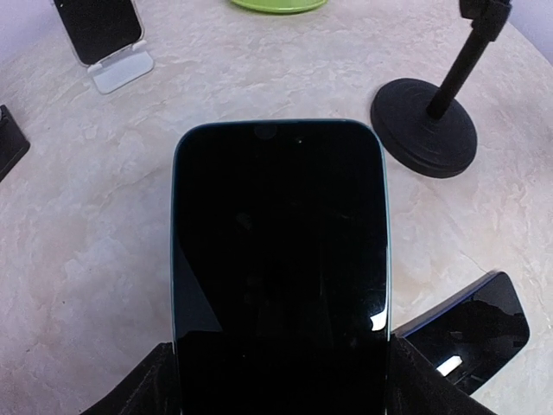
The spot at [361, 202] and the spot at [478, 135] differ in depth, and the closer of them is the spot at [361, 202].
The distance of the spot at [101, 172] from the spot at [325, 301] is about 225 mm.
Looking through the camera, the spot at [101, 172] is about 230 mm away.
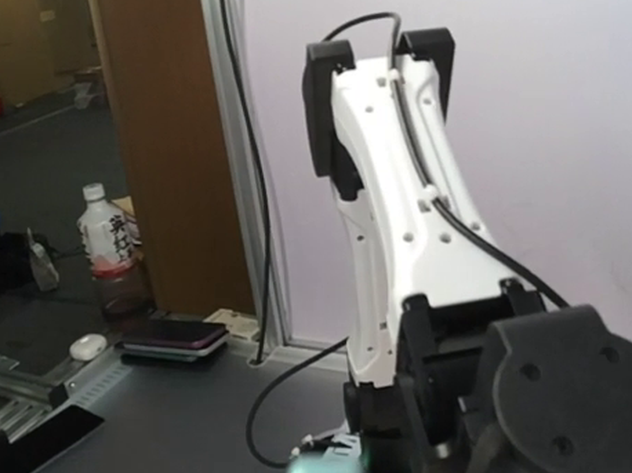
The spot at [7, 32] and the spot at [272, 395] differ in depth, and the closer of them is the spot at [272, 395].
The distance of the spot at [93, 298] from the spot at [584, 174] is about 2751 mm.
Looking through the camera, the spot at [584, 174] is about 716 mm away.
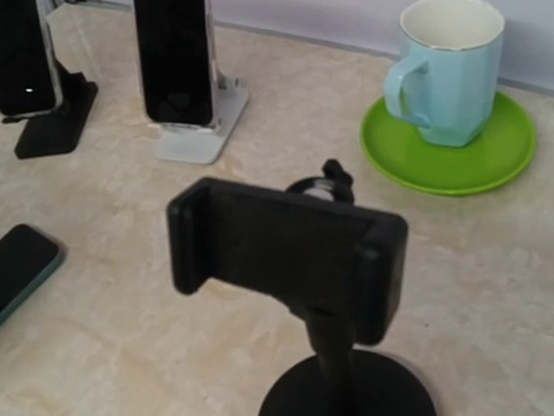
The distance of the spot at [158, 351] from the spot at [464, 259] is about 236 mm.
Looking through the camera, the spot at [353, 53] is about 652 mm away.
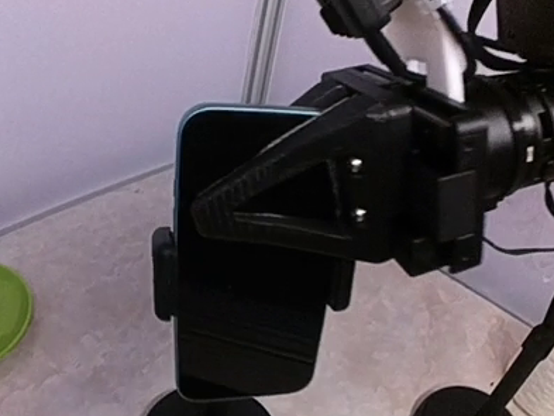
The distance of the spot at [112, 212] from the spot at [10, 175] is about 138 mm.
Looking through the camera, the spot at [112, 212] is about 608 mm away.
